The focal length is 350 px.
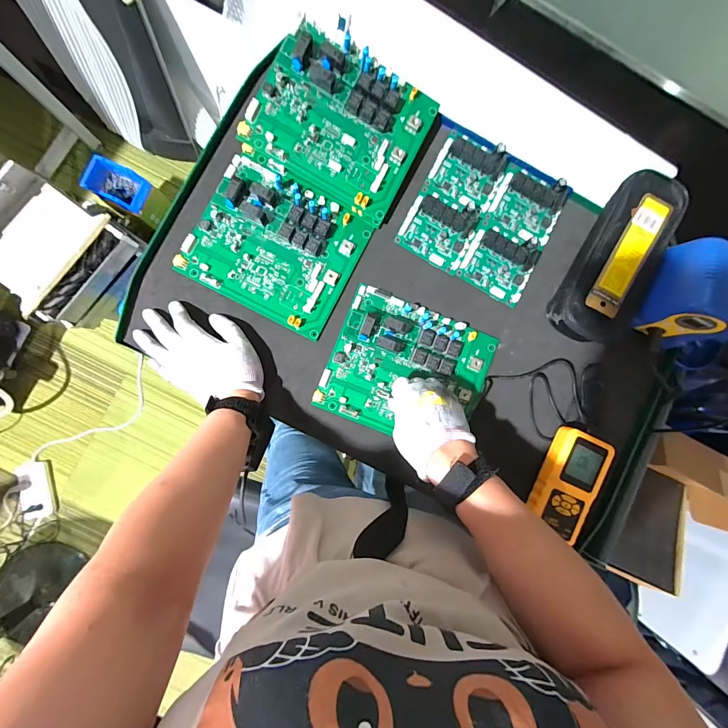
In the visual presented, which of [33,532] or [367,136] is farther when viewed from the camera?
[33,532]

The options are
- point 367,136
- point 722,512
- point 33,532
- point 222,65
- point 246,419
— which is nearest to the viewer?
point 246,419

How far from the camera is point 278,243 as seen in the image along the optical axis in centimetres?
44.7

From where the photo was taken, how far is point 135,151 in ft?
4.014

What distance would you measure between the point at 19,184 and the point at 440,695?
4.004 ft

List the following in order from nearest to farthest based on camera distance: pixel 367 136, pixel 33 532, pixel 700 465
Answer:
pixel 367 136 → pixel 700 465 → pixel 33 532

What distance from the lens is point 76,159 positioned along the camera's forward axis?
1225mm

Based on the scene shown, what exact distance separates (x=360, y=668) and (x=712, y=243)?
56.6cm

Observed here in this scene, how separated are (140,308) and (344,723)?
450 millimetres

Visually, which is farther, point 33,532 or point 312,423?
point 33,532

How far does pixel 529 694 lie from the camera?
173mm

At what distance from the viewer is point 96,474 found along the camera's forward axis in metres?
1.246

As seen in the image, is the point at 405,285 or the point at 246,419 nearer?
the point at 246,419

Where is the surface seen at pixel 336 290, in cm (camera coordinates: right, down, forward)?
(-3.6, -9.7, 45.3)

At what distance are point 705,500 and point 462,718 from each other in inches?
34.78

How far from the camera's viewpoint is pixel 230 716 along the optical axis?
0.490ft

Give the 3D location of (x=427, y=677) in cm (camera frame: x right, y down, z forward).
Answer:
(3.3, 16.1, 17.7)

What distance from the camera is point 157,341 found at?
0.413 metres

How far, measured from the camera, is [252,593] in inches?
13.50

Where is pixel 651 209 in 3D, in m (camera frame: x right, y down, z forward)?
(0.370, -0.199, 0.443)

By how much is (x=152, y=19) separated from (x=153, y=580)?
1337 mm

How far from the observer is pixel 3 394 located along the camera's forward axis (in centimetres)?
106.2

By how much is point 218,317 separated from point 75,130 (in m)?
1.293
